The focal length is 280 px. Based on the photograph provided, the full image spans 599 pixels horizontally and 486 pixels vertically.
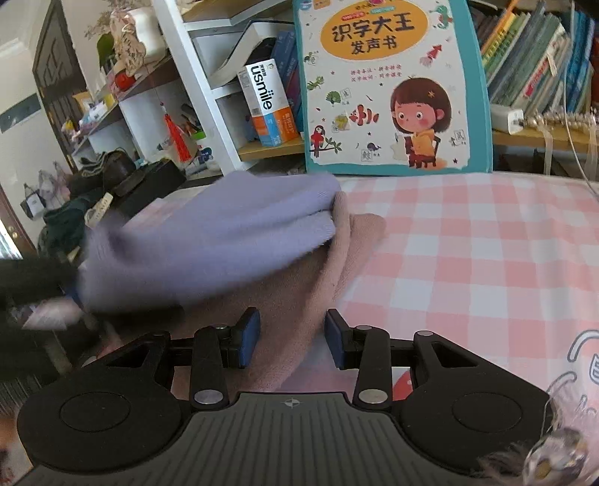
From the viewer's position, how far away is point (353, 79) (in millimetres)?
296

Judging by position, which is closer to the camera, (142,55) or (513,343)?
(513,343)

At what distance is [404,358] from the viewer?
8.6 cm

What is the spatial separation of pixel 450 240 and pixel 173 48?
502 mm

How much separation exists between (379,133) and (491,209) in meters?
0.16

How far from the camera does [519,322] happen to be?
117 millimetres

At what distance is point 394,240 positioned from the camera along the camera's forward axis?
21.7cm

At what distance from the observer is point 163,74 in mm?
590

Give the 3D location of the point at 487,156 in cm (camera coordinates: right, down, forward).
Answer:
(20.8, -9.8, 23.0)

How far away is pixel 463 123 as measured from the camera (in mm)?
234

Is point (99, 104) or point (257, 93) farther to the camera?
point (99, 104)

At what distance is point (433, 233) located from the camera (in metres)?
0.21

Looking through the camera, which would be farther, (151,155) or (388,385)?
(151,155)

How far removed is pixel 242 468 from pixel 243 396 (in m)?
0.02

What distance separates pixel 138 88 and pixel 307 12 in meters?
0.56

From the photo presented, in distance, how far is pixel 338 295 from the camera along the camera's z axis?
19.0 cm

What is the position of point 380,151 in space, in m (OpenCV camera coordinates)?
(0.107, -0.117, 0.306)
